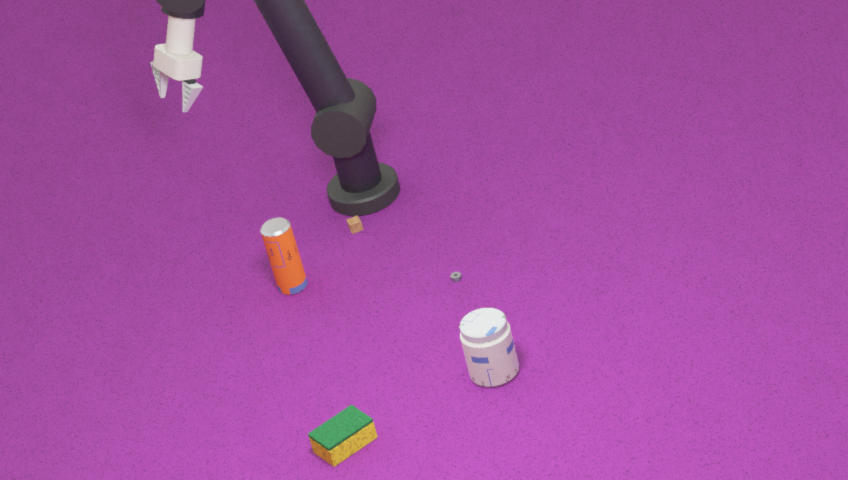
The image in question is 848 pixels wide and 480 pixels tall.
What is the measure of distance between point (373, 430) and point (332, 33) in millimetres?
1346

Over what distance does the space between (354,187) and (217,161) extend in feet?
1.270

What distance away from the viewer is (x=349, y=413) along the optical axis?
132.16 inches

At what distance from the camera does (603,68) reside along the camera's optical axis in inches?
162.48

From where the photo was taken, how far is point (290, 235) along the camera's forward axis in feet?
12.026

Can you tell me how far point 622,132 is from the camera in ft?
12.886

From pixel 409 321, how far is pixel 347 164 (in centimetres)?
39.3

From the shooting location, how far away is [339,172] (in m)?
3.875

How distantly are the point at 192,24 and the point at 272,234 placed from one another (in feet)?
1.413

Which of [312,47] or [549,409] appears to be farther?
[312,47]

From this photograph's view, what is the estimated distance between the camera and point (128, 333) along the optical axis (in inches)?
146.94

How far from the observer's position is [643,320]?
3.459 metres

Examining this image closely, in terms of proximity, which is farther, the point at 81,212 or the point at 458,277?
the point at 81,212

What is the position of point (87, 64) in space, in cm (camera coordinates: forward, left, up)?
(458.6, 72.0, 37.6)

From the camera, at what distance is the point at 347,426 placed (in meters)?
3.332

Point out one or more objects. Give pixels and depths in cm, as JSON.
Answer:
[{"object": "sponge", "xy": [342, 435], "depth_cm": 331.6}]

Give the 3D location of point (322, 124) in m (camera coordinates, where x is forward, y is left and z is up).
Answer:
(3.785, 0.179, 0.204)

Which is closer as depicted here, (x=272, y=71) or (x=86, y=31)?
(x=272, y=71)
